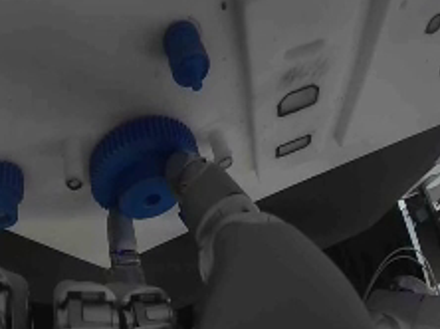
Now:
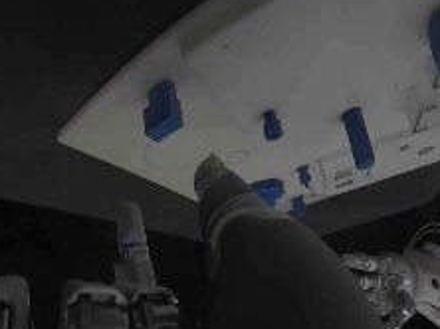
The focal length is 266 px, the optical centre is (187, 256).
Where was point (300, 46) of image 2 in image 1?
out of view
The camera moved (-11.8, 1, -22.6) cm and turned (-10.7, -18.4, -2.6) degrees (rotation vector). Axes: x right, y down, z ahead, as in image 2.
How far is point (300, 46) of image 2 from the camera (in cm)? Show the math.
Match in image 1: out of view, so can't triangulate
Depth by eye ~ 12.2 cm
